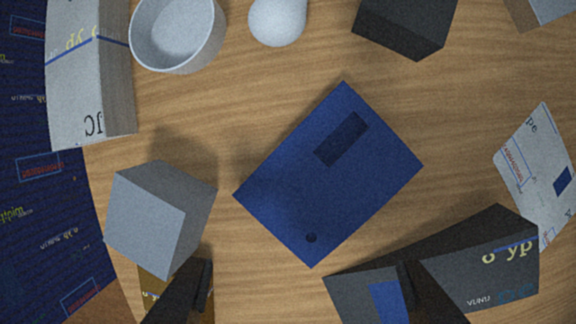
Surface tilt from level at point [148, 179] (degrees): 90°
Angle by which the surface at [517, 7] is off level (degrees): 90°
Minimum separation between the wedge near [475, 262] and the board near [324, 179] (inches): 0.5 inches
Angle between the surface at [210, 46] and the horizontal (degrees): 87°
